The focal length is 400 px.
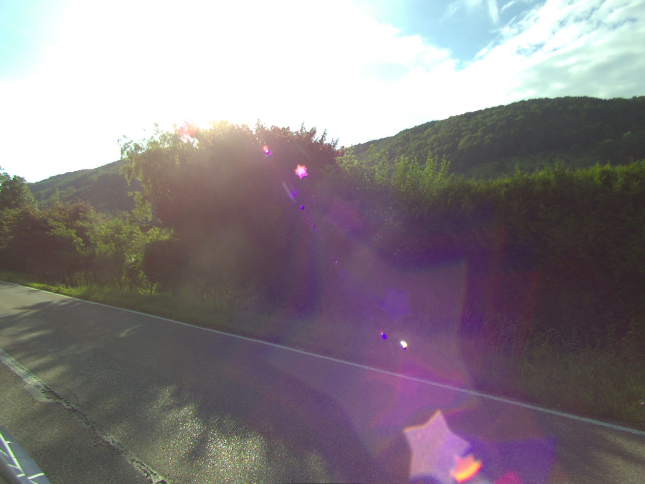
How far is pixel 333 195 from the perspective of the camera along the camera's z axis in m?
10.6

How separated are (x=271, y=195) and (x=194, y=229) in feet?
11.5

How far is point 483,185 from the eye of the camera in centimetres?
947

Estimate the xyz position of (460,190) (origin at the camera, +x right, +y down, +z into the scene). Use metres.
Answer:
(3.29, -1.18, 9.60)

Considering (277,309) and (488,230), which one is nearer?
(488,230)

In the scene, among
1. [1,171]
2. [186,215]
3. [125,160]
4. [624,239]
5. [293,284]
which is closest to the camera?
[624,239]

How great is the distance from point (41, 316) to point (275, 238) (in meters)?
6.38

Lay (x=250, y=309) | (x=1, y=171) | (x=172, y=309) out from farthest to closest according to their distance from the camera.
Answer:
1. (x=1, y=171)
2. (x=250, y=309)
3. (x=172, y=309)

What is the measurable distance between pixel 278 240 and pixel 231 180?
306 centimetres

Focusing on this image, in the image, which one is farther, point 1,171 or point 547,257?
point 1,171

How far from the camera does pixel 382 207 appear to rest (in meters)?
10.2

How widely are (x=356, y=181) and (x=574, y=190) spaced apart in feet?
15.8

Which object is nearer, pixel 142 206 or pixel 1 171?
pixel 142 206

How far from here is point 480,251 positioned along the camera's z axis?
29.2 ft

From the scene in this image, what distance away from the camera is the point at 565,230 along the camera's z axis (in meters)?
7.87

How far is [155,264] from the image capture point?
1745 centimetres

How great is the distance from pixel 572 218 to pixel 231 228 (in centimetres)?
976

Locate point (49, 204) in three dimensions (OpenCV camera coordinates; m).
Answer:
(-17.96, -2.41, 26.47)

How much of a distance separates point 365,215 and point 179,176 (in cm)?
740

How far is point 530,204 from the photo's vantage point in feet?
27.5

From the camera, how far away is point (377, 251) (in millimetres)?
10779

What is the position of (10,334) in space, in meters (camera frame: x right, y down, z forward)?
(-5.42, 1.55, 6.99)

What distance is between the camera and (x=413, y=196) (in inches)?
370
